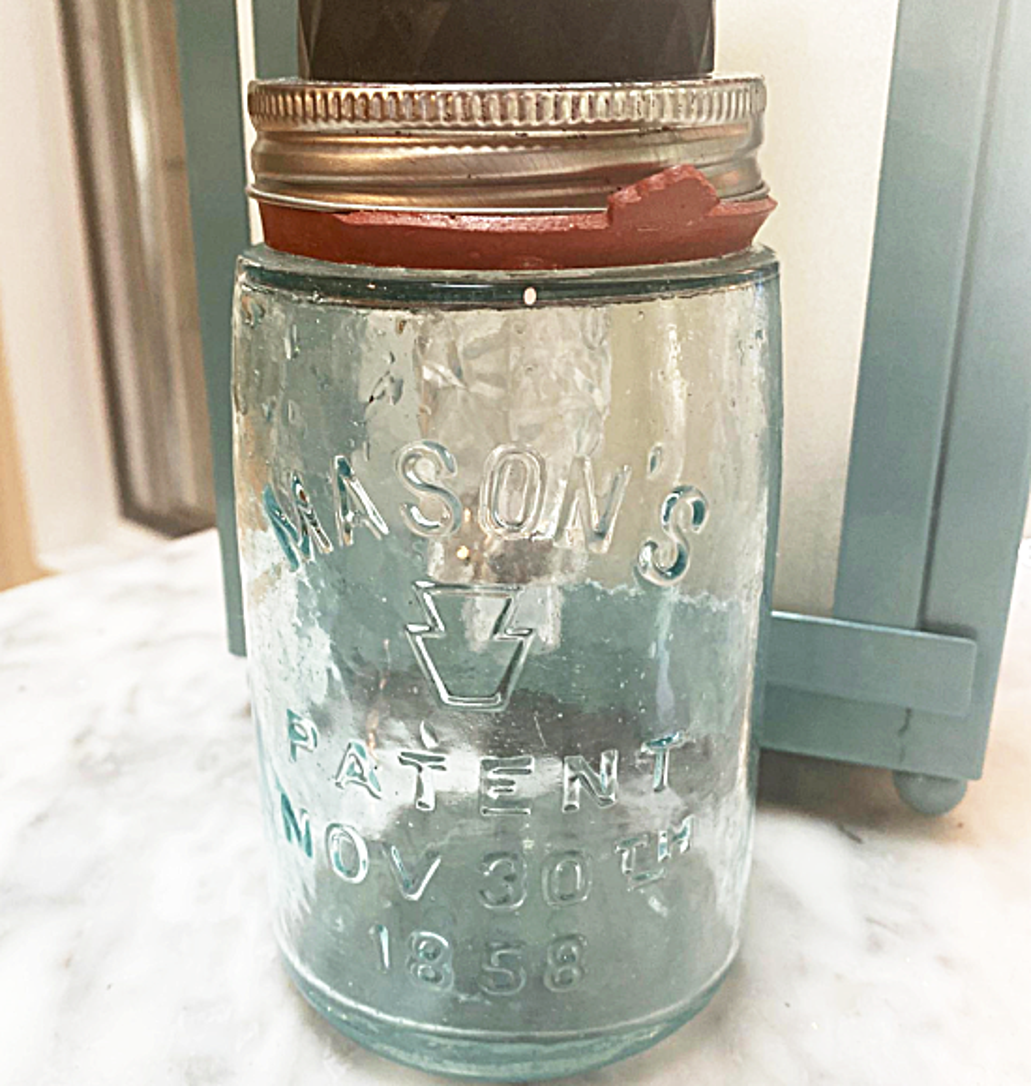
How long is the red wax seal in actual size, in centimetres?
7.1 centimetres
The embossed v emblem less wide than 0.81 centimetres? (Y/N)
N
Tell me how wide the glass mason jar at pixel column 510, row 644 is. (Unit: centimetres)
8.2 centimetres
What's the real length of the glass mason jar at pixel column 510, row 644, longest dimension, in centimetres?
13.0 centimetres
How long is it, the silver zinc lid ring, in centimetres?
7.2 centimetres
How far is the silver zinc lid ring from me, looking through this camera, in centimetres?
26.1 centimetres
